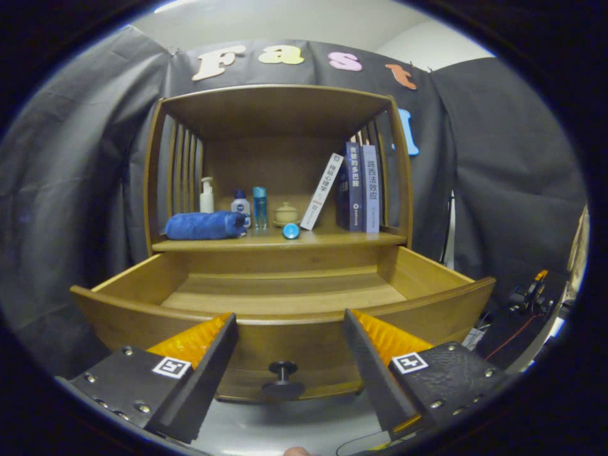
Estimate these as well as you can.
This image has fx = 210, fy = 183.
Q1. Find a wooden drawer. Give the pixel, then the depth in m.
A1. [286, 329], 0.145 metres

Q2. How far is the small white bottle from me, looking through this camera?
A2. ~0.615 metres

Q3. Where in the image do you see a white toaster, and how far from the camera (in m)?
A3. I can't answer that: there isn't a white toaster in the photo.

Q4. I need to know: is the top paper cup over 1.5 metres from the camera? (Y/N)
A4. I can't find the top paper cup in this picture.

